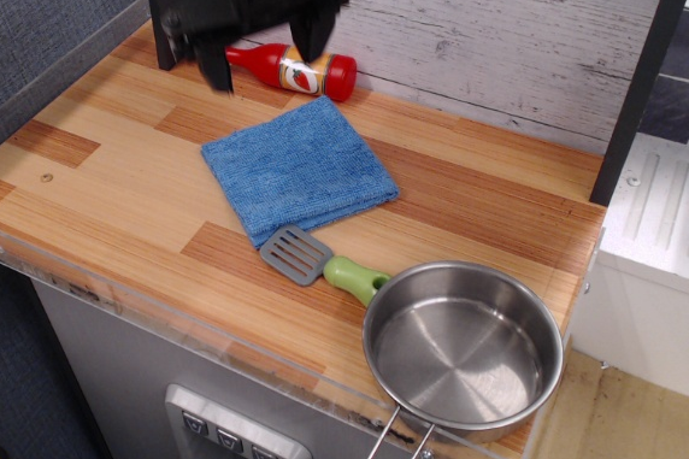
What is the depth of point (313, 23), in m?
0.413
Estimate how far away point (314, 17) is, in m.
0.405
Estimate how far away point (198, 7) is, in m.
0.377
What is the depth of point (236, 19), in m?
0.376
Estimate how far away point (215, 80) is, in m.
0.413
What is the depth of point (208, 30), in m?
0.385
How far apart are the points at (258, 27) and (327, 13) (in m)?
0.038
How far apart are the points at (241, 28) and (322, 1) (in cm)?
4.6
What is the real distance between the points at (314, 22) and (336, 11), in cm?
1.5
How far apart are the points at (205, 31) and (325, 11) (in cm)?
6.6
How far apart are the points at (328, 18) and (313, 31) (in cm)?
1.8
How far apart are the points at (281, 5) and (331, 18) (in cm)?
3.9
